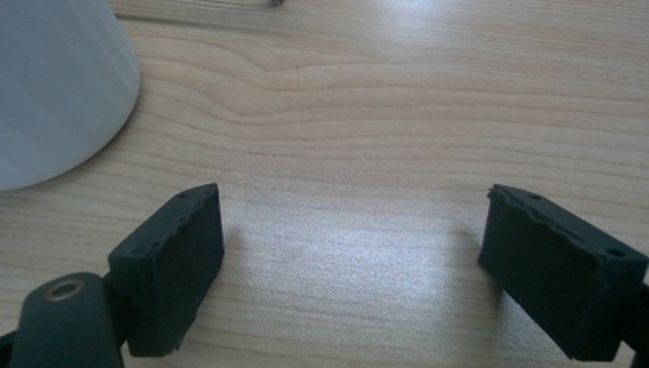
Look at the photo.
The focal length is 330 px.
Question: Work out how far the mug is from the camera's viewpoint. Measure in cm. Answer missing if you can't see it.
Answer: 9.3 centimetres

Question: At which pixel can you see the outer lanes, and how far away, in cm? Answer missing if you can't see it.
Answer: missing

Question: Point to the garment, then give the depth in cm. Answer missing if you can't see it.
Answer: missing

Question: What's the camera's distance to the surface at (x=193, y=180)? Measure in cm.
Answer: 11.6 centimetres

